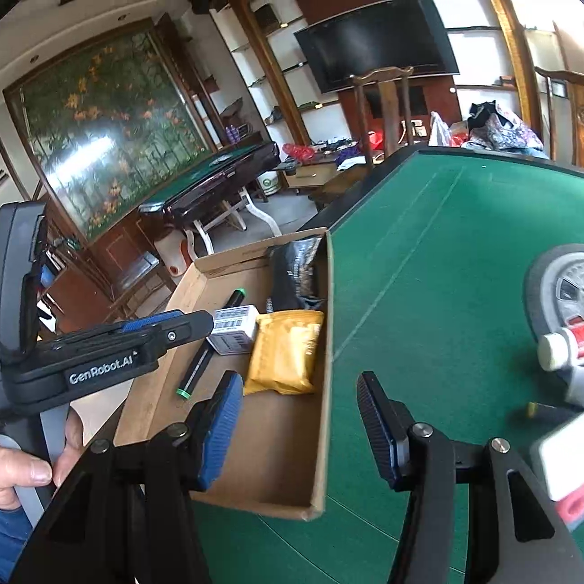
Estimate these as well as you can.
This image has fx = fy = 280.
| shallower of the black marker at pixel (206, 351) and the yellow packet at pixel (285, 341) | The yellow packet |
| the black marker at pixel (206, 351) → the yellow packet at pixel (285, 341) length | 102 millimeters |
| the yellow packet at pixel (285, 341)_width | 51 millimeters |
